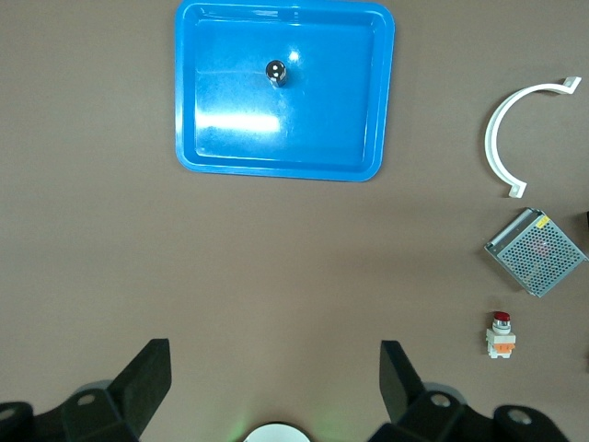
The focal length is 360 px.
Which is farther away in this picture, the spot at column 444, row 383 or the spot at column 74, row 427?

the spot at column 444, row 383

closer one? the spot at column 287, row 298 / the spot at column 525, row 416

the spot at column 525, row 416

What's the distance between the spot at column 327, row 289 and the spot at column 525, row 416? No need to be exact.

22 in

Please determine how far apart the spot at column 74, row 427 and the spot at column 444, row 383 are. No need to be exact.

28 in

